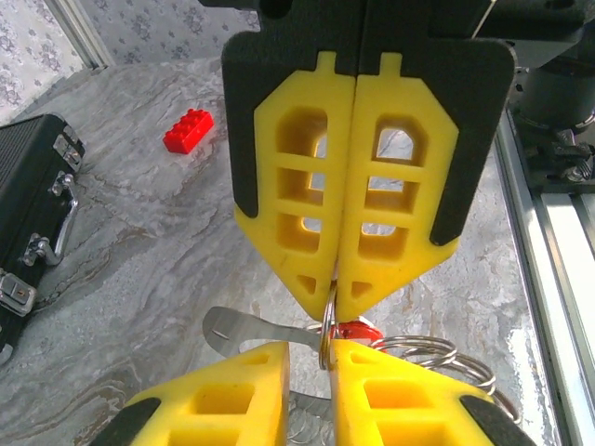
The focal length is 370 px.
Q: Which direction, right or left, would the red block at (189, 130) travel in this view if relocated to the gripper's other side?
A: right
Q: If the next step is backing off from the red block at (189, 130), which way, right or left in the camera image, should the gripper head?
A: right
